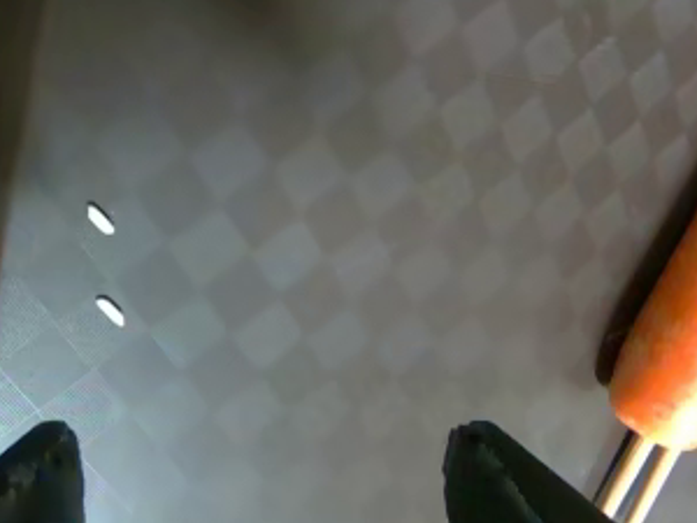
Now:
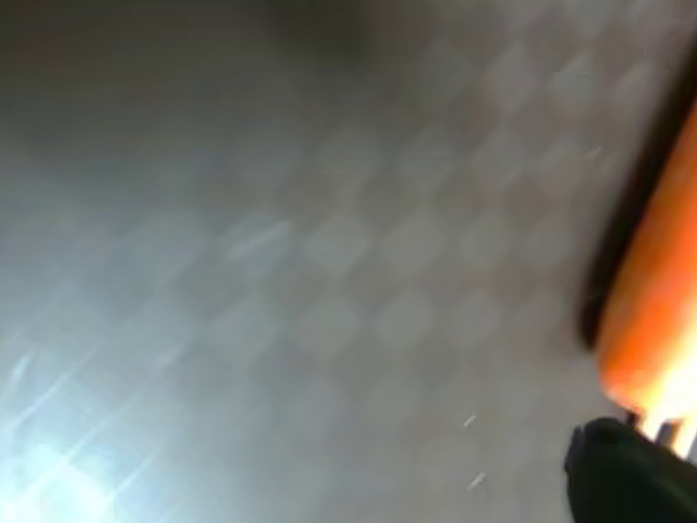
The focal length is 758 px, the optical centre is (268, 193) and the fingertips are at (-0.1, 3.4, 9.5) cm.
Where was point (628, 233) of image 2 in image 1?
[651, 283]
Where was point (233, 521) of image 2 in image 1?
[291, 515]
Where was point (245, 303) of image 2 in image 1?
[339, 317]
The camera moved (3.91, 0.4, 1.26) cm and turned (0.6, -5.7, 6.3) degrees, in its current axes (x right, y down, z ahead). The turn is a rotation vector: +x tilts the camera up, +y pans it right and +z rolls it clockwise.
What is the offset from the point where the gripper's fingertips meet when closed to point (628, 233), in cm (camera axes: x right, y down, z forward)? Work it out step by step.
Same point in image 1: (651, 283)
Lens distortion: small
With the camera's turn undone = (651, 283) rotated by (-0.6, 5.7, -6.3) degrees = (760, 247)
Shift in x = 760 − 628 = 132 px
Pixels from centre = 760 − 268 = 492 px
Depth = (focal length × move right − pixels from centre × move ahead) / shift = (758 × 3.91 − 492 × 1.26) / 132 = (2963.78 − 619.92) / 132 = 2343.86 / 132 = 17.8 cm
Right of the camera = (x − centre x) × depth / focal length = (628 − 268) × 17.8 / 758 = 8.5 cm
Down from the camera = (y − centre y) × depth / focal length = (233 − 193) × 17.8 / 758 = 0.9 cm
From the fingertips = (right, down, depth) − fingertips = (8.5, 0.9, 17.8) − (-0.1, 3.4, 9.5) = (8.6, -2.5, 8.3) cm
Between the fingers? no
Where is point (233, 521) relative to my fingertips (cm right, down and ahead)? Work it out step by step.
Same point in image 1: (291, 515)
Lens distortion: small
With the camera's turn undone = (291, 515) rotated by (-0.6, 5.7, -6.3) degrees = (403, 519)
Shift in x = 403 − 233 = 170 px
Pixels from centre = 403 − 268 = 135 px
Depth = (focal length × move right − pixels from centre × move ahead) / shift = (758 × 3.91 − 135 × 1.26) / 170 = (2963.78 − 170.1) / 170 = 2793.68 / 170 = 16.4 cm
Right of the camera = (x − centre x) × depth / focal length = (233 − 268) × 16.4 / 758 = -0.8 cm
Down from the camera = (y − centre y) × depth / focal length = (521 − 193) × 16.4 / 758 = 7.1 cm
From the fingertips = (right, down, depth) − fingertips = (-0.8, 7.1, 16.4) − (-0.1, 3.4, 9.5) = (-0.7, 3.7, 6.9) cm
Between the fingers? no
